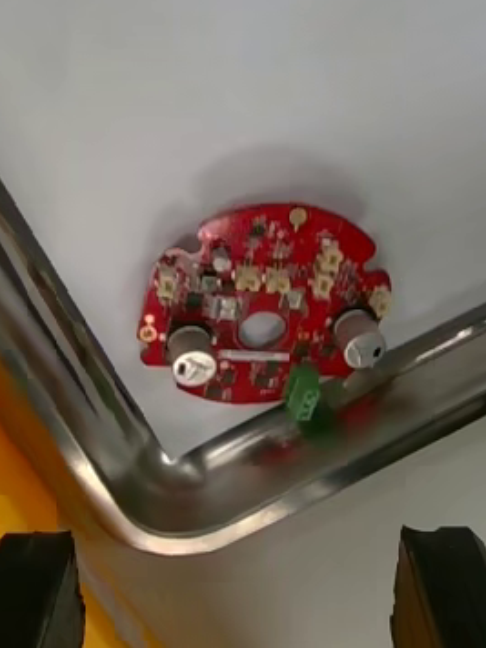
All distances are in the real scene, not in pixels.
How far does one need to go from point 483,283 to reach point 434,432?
6.4cm

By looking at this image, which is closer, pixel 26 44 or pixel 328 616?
pixel 26 44

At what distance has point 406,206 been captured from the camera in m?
0.267

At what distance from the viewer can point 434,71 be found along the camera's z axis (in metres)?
0.244

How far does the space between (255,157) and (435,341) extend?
0.364 feet

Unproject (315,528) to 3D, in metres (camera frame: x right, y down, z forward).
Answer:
(0.032, 0.090, 0.335)

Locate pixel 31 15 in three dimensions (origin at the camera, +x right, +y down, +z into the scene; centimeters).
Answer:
(-6.5, -9.4, 20.8)

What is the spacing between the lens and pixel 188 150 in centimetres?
23.8

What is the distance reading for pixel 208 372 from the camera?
0.842ft

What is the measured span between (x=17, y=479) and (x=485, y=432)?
0.682ft

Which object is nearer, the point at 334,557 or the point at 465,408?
the point at 465,408

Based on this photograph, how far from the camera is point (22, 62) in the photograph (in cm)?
21.4

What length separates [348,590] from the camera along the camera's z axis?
357 mm

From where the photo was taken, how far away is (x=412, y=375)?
0.292 m

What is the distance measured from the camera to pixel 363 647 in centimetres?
37.6

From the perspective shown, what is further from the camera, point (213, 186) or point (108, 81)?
point (213, 186)

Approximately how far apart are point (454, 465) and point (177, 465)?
0.425 ft

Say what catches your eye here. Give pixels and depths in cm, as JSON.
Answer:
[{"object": "circuit board", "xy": [263, 301], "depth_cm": 26.2}]
